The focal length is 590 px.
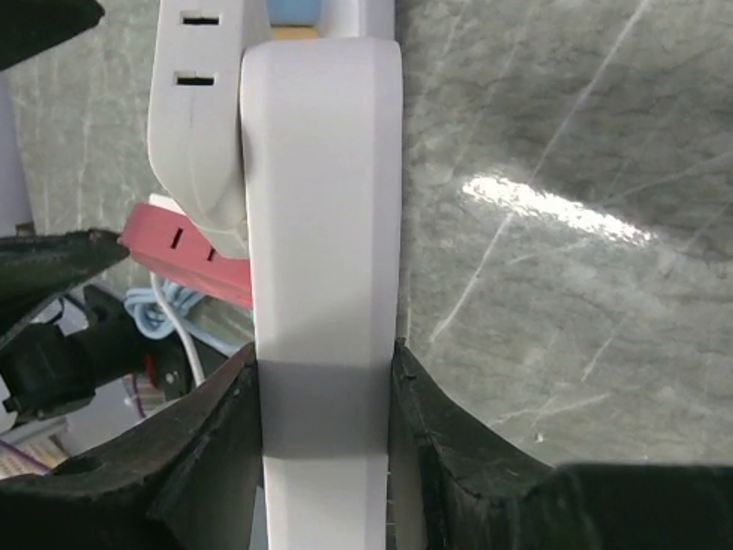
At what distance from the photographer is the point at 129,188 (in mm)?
551

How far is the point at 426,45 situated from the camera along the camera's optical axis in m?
0.309

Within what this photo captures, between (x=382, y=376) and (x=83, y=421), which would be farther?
(x=83, y=421)

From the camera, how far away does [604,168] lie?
10.63 inches

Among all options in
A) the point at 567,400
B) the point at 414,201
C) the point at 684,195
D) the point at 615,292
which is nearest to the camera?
the point at 684,195

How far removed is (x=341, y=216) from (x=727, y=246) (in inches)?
8.04

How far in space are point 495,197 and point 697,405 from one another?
0.449 feet

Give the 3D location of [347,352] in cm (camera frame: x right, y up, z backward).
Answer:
(-0.4, -1.7, -12.6)

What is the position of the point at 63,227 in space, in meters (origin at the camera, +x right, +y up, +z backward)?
(-0.357, 0.057, -0.680)

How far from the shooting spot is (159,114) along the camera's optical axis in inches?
4.11

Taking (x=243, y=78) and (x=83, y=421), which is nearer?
(x=243, y=78)

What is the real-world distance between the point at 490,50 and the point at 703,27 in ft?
0.299

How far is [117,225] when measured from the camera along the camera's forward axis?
1.933ft

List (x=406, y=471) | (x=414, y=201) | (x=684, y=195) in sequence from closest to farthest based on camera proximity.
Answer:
(x=406, y=471) < (x=684, y=195) < (x=414, y=201)

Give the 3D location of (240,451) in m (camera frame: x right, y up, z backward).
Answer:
(-0.024, -0.034, -0.111)

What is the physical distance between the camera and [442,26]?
0.300 metres

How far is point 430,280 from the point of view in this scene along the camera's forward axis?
352 mm

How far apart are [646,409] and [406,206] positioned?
16.6 cm

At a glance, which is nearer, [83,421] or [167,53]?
[167,53]

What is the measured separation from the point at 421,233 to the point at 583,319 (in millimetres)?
102

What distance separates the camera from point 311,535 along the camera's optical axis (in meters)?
0.148

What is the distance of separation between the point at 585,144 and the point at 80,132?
1.661 feet

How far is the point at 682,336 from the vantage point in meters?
0.269
